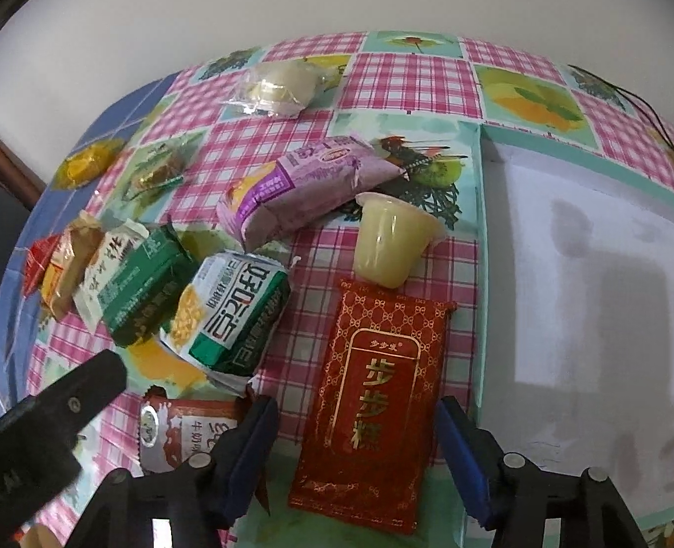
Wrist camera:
does the checked tablecloth at column 412, row 79 sit further than 0.4m away from the lens
Return a boolean.
Answer:
False
Estimate depth: point column 199, row 450.
Answer:
About 0.115m
Estimate the camera's range to point column 171, row 450.
Answer:
About 0.116m
What's the depth to point column 515, row 295?
Answer:
About 0.143m
Compare point column 418, row 417 with point column 574, row 252: which one is closer to the camera?
Answer:
Point column 418, row 417
Need depth of point column 453, row 285 from the camera.
Answer:
About 0.155m
